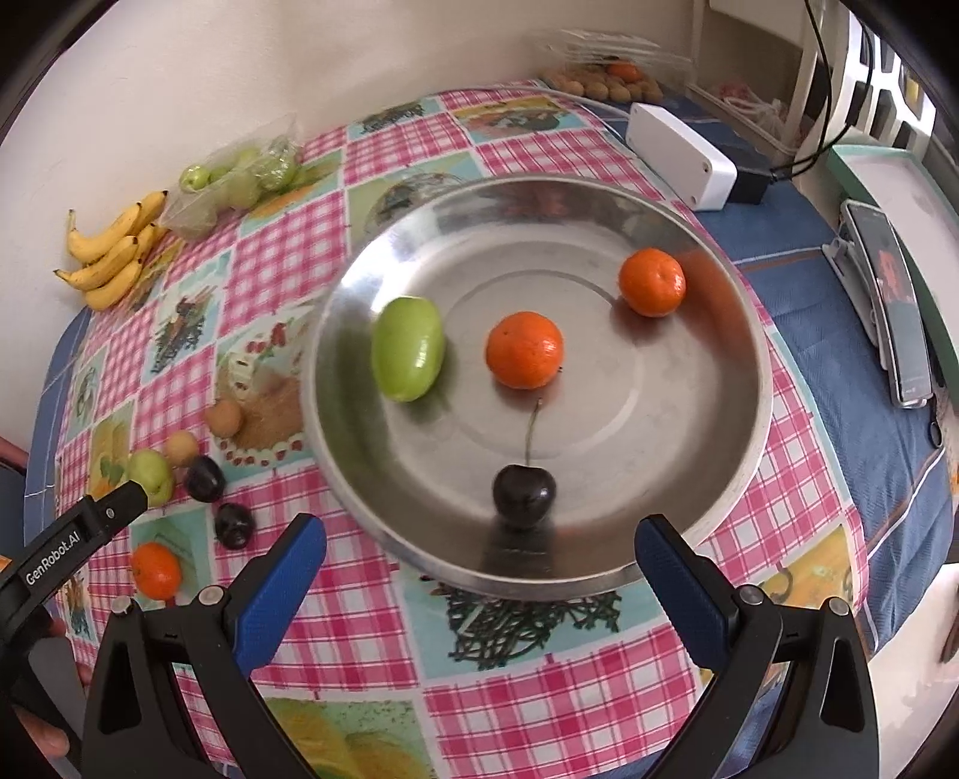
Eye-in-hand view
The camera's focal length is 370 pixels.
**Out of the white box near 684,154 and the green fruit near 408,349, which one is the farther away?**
white box

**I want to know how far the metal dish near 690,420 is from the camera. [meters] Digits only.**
0.162

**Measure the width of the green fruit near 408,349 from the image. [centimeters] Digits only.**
3.6

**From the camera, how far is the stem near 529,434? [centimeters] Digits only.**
17.5

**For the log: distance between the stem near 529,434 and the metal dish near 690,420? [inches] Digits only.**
3.3

